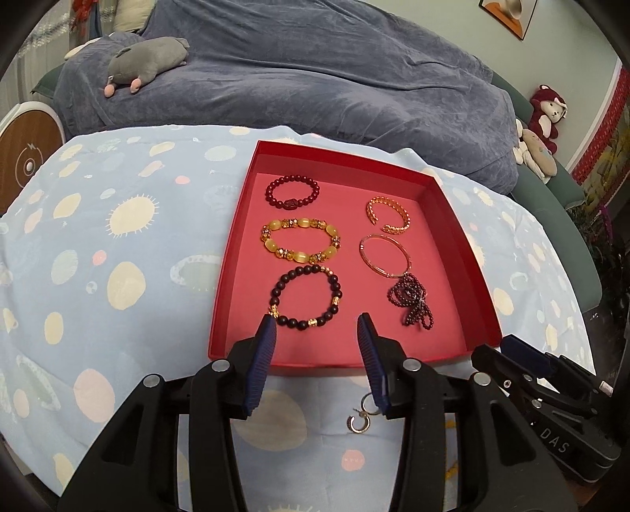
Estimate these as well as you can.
In three-dimensional space, how far apart are pixel <117, 171> and pixel <138, 95>?
A. 165 mm
B. 332 mm
C. 668 mm
D. 1344 mm
C
camera to pixel <430, 260> longer than camera to pixel <451, 74>?
A. Yes
B. No
B
Calculate the distance from pixel <451, 74> to pixel <408, 65>.
A. 276 mm
B. 129 mm
A
At what distance from the camera does pixel <447, 107> appear?
A. 904 mm
B. 484 mm
A
Which would the camera see as farther away: pixel <138, 95> or pixel <117, 171>?
A. pixel <138, 95>
B. pixel <117, 171>
A
